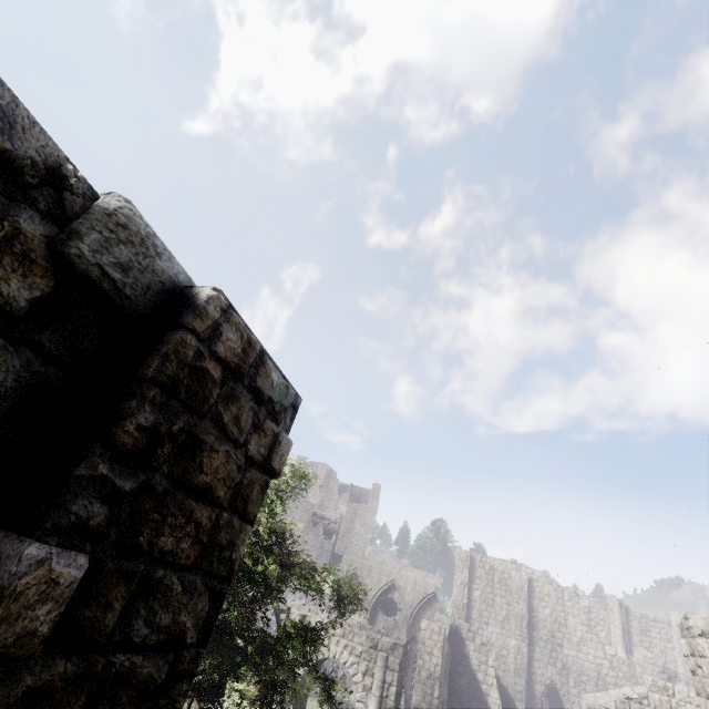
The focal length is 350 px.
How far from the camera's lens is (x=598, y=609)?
3659 cm

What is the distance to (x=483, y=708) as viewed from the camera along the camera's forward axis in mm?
21594

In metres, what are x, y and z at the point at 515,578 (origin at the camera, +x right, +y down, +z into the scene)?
(14.75, 20.53, 32.44)

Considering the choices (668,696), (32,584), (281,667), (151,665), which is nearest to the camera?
(32,584)

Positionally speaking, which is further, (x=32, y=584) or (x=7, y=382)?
(x=7, y=382)

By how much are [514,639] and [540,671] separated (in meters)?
2.50

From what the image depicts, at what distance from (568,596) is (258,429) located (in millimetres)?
40117

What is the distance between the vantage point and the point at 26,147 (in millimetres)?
1445

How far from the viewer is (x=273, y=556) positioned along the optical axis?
7.26m

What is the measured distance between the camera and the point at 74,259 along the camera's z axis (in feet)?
5.13

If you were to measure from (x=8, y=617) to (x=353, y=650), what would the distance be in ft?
68.5

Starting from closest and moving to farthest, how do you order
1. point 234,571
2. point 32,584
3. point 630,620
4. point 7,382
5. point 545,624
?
point 32,584 < point 7,382 < point 234,571 < point 545,624 < point 630,620

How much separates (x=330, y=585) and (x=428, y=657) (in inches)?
700

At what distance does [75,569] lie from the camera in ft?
4.31

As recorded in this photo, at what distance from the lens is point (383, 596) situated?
34781mm

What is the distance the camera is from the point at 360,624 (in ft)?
62.6

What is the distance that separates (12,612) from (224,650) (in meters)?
7.61

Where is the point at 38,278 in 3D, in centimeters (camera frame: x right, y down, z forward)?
(-133, -32, 149)

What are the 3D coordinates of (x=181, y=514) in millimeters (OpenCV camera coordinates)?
(-899, 830, 1839)

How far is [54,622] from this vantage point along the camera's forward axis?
4.10 feet

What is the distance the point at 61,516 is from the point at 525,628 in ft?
131

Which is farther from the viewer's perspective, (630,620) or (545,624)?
(630,620)

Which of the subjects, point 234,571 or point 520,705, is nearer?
point 234,571
